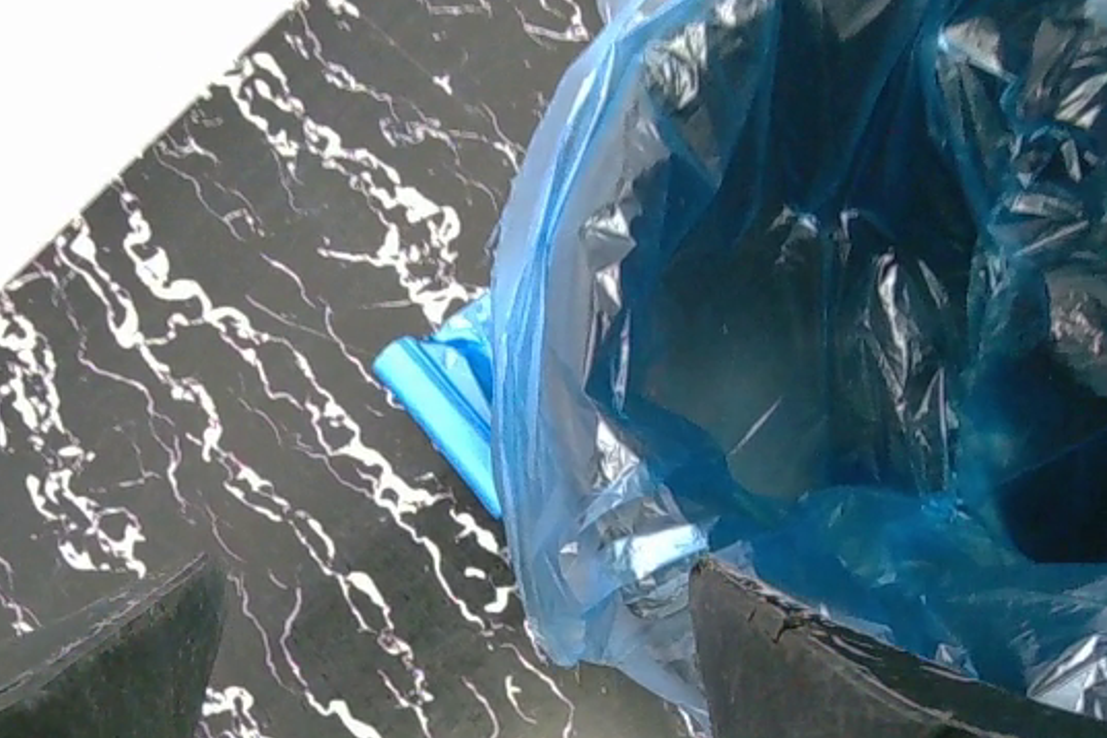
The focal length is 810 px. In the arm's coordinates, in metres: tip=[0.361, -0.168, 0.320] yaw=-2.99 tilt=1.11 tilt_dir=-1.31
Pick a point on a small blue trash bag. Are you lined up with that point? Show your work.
Small blue trash bag: pixel (798, 314)
Where the gripper would land if lowered vertically: (569, 633)
Gap right in the image ≈ 0.098 m
Gap up in the image ≈ 0.110 m
Image right, in the arm's axes = (cos(yaw), sin(yaw)) = (cos(-2.99), sin(-2.99)) = (-0.989, -0.151)
Image up, in the arm's axes = (-sin(yaw), cos(yaw)) = (0.151, -0.989)
Move = gap right × image right + gap up × image up = 0.098 × (-0.989, -0.151) + 0.110 × (0.151, -0.989) = (-0.080, -0.124) m
Target = tip + move = (0.361, -0.168) + (-0.080, -0.124) = (0.281, -0.292) m
Distance to move = √((-0.080)² + (-0.124)²) = 0.148 m
Lined up (within 0.02 m)? 0.148 ≥ 0.02, so no
